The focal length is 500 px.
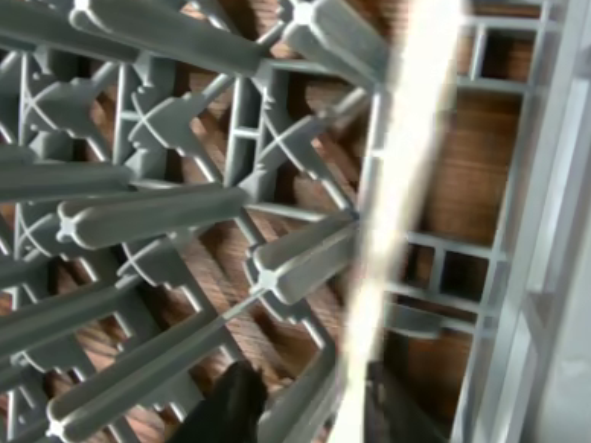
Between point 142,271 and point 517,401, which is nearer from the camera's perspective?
point 517,401

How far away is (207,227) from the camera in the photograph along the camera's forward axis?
209 millimetres

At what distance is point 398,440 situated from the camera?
64 mm

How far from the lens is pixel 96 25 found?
112mm

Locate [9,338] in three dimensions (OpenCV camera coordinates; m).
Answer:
(-0.096, 0.039, 0.169)

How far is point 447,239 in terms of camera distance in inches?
6.41

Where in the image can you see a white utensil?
(399, 198)

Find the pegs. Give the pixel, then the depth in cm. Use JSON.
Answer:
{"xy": [5, 180], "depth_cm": 15.5}

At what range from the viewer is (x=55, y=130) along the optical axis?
21.7cm

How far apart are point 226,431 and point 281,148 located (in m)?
0.121

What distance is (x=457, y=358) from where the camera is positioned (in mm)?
178

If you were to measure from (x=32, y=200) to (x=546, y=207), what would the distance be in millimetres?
155

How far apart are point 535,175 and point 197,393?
0.574 ft

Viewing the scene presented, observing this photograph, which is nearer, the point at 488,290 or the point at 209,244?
the point at 488,290

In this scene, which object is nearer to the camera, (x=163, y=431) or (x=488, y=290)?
(x=488, y=290)

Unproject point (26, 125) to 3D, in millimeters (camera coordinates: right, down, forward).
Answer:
(-119, -43, 222)

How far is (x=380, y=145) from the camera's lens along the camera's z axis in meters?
0.168

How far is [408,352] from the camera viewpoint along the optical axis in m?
0.183

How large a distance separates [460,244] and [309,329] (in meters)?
0.062
